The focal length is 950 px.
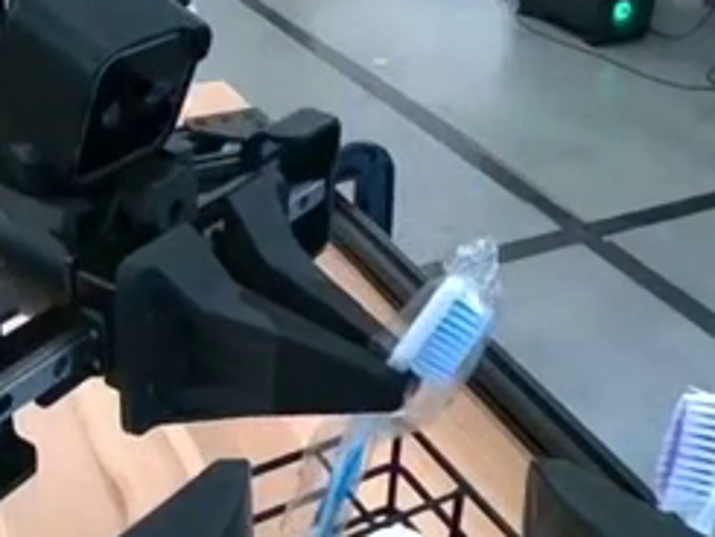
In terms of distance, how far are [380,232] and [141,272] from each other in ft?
1.21

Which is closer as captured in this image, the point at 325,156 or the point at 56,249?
the point at 56,249

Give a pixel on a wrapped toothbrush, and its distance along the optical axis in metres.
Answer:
[447, 334], 0.239 metres

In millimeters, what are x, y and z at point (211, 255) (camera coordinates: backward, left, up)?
(-264, 41, 3)

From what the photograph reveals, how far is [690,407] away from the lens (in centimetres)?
23.1

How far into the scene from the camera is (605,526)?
8.6 centimetres

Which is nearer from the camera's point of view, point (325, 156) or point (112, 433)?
point (325, 156)

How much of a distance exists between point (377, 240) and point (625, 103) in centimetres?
264.5

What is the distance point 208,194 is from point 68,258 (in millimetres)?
58

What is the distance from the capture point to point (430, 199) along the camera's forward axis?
2.47 meters

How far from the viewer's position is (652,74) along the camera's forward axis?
3.27 metres

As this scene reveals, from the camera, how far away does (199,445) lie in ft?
1.49

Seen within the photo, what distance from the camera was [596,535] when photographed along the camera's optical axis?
86 millimetres

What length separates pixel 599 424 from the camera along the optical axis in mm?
1757

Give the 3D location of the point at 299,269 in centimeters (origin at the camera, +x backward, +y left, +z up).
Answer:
(-27.7, 1.7, -0.1)

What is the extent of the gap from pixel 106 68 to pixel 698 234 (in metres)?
2.30

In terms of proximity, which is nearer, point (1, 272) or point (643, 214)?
point (1, 272)

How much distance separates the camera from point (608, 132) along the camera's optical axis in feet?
9.40
